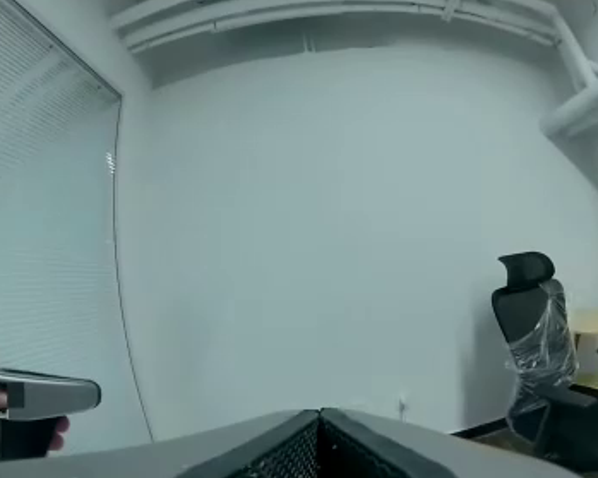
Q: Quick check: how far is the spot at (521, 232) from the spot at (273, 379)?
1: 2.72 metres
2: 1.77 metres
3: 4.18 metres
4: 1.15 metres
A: 2
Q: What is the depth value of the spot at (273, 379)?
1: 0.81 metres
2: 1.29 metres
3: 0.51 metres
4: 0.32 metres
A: 2
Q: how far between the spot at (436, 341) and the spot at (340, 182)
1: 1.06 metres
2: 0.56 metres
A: 1
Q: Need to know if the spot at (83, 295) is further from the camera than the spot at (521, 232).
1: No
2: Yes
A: 1
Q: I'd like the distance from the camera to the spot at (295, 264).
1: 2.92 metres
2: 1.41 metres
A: 2
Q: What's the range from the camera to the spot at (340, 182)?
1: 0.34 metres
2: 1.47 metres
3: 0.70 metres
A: 2
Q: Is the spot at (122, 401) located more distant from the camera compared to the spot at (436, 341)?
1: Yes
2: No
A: 2
